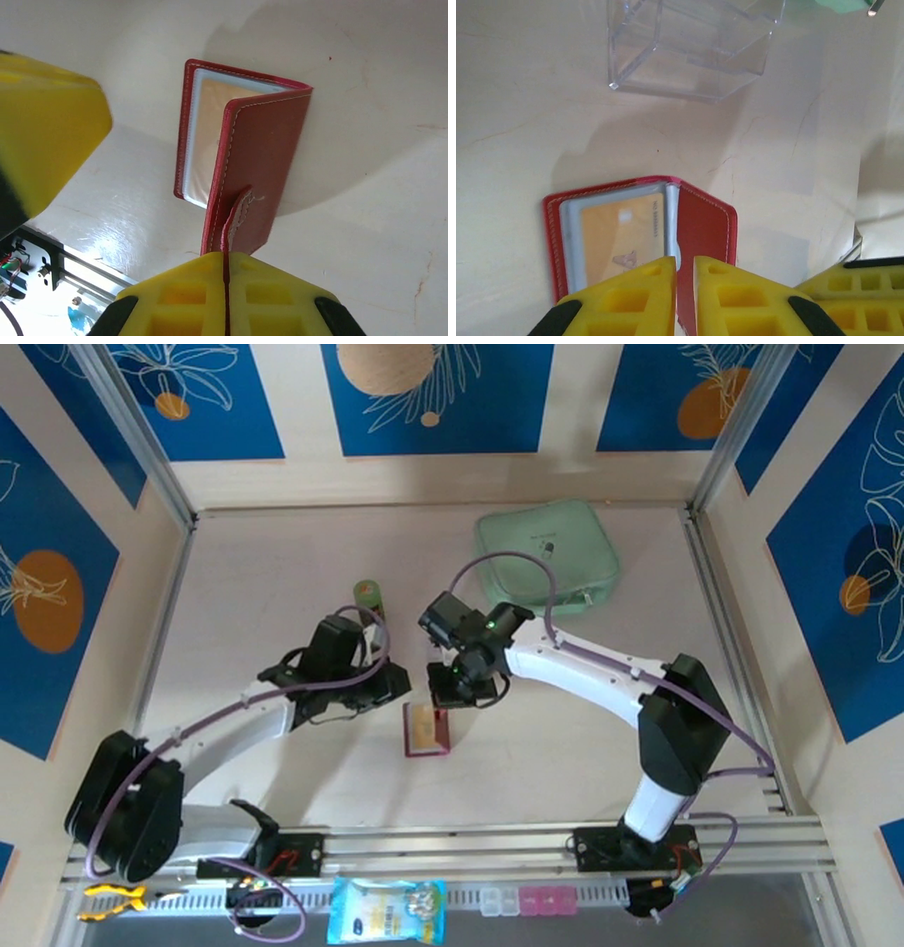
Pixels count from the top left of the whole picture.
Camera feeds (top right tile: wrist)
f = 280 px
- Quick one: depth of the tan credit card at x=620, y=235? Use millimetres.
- Approx. 180 millimetres.
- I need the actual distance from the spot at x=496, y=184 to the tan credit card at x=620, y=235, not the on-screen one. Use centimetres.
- Approx. 7.8 centimetres.
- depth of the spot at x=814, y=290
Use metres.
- Approx. 0.123 metres.
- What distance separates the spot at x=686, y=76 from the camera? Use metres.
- Approx. 0.214 metres.
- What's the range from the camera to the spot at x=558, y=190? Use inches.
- Approx. 6.2 inches.
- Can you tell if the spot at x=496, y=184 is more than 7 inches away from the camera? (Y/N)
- N.
